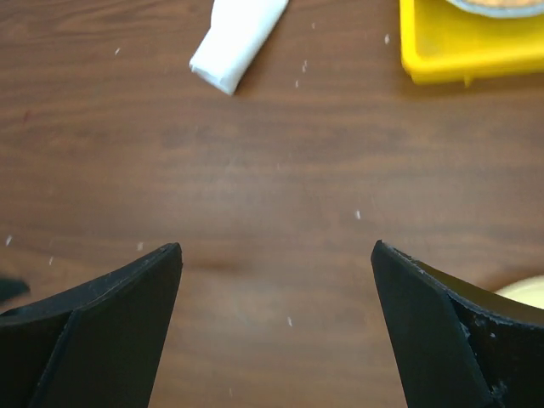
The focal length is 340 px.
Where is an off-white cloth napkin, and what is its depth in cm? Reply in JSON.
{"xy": [242, 23], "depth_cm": 37.6}
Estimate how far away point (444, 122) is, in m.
0.340
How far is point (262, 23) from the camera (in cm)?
38.0
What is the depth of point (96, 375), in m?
0.081
